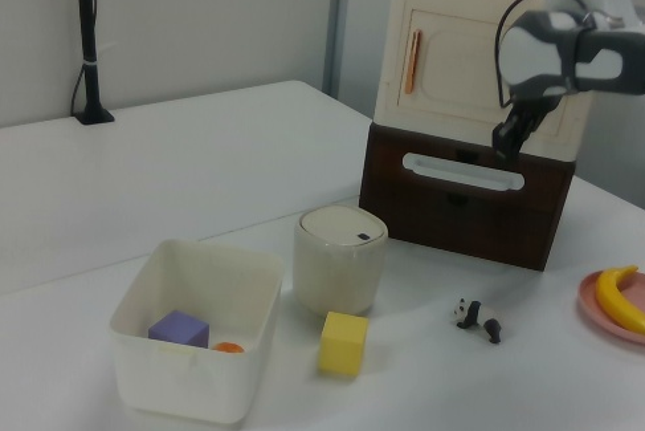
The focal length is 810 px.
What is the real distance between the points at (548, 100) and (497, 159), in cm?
15.0
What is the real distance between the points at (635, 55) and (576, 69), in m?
0.08
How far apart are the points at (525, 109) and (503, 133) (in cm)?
4.4
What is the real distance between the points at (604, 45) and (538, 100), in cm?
29.8
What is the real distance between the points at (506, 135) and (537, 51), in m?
0.25
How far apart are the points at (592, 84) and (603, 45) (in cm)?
4.1
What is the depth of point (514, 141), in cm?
121.3
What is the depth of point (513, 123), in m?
1.17
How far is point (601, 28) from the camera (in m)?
0.95
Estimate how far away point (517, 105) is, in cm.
115.5
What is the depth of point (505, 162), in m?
1.26
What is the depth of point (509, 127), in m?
1.17
